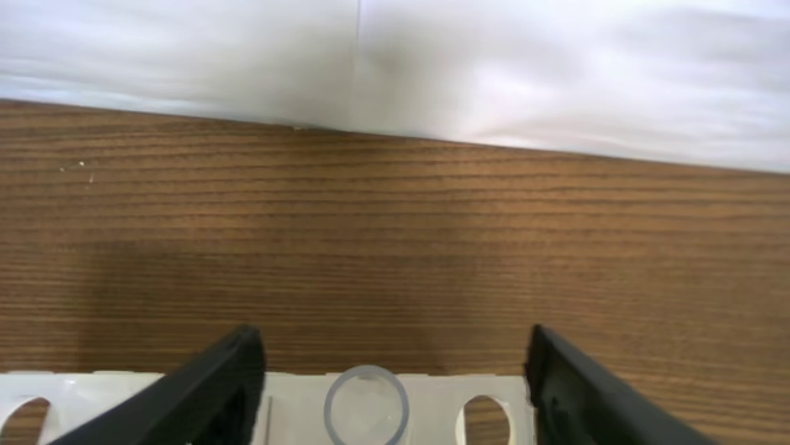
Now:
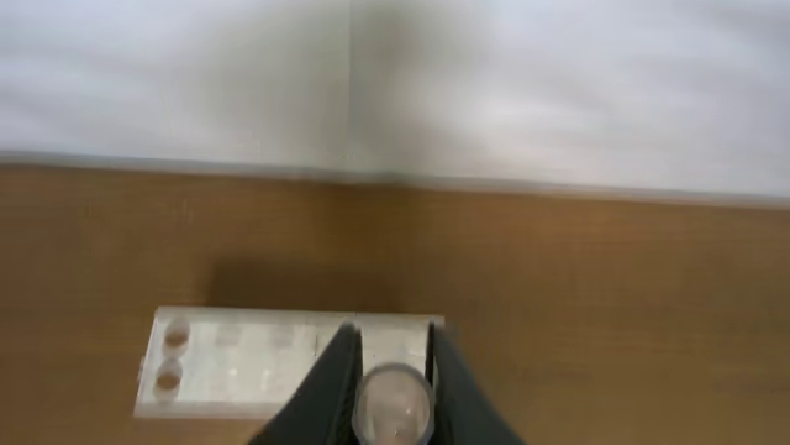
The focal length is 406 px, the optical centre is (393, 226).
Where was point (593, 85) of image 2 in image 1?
out of view
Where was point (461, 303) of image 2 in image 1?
[523, 327]
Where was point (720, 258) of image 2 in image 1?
out of view
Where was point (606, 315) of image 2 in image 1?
[745, 348]
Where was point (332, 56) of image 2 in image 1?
out of view
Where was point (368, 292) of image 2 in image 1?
[376, 307]
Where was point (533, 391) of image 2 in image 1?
out of view
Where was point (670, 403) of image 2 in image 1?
out of view
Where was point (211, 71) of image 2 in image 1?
out of view
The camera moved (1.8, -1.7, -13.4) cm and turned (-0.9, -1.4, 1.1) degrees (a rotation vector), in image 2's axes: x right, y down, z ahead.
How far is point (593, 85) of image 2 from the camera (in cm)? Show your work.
Same point in image 1: out of view, so can't triangulate
Estimated depth ≈ 27.1 cm
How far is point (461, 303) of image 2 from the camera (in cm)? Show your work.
Same point in image 1: (523, 327)
Lens distortion: small
With the camera's turn undone = (523, 327) rotated by (0.9, 1.4, -1.1) degrees = (535, 318)
Shift in x = 535 - 461 = 74 px
Pixels from centre = 535 - 393 = 142 px
Depth = (focal length × move right - pixels from centre × move ahead) / shift = (406 × 1.8 - 142 × (-13.4)) / 74 = (730.8 - (-1902.8)) / 74 = 2633.6 / 74 = 35.6 cm
